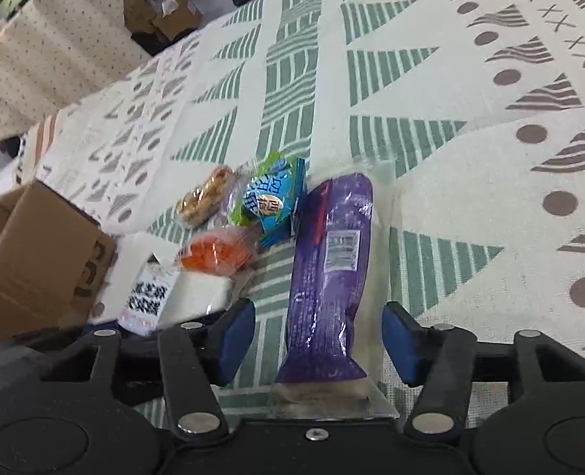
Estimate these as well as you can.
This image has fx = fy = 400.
Q1. Which is nearer to the camera, would you say: pixel column 331, row 44 or pixel column 482, row 119?
A1. Pixel column 482, row 119

Q2. Tell me the distance from the camera to pixel column 87, row 243.
A2. 29.2 cm

Q3. How far is pixel column 561, row 142 from me, looking through this camera?
A3. 16.6 cm

Q4. Farther one, pixel column 341, row 374 or pixel column 200, row 40?
A4. Pixel column 200, row 40

Q5. How far are pixel column 482, row 119 and pixel column 17, row 64 from each other?
A5. 93.4 cm

Q6. Distance of pixel column 341, row 374 relative to pixel column 331, row 44?
A6. 28.6 cm

